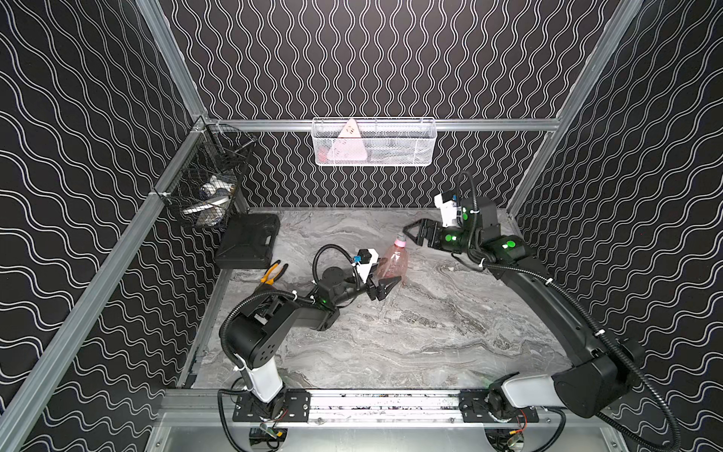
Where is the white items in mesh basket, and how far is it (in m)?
(211, 209), 0.752 m
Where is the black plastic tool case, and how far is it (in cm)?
(246, 240), 105.8 cm
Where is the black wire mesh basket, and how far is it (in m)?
(201, 192), 0.860 m
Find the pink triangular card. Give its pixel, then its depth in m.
(349, 145), 0.899 m
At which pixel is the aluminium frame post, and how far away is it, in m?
(154, 16), 0.709 m
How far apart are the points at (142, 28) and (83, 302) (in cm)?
67.0
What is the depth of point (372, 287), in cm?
74.9
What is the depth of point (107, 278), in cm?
56.3
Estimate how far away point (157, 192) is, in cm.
70.4
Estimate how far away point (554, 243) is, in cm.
98.4
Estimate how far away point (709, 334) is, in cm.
52.7
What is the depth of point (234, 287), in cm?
99.4
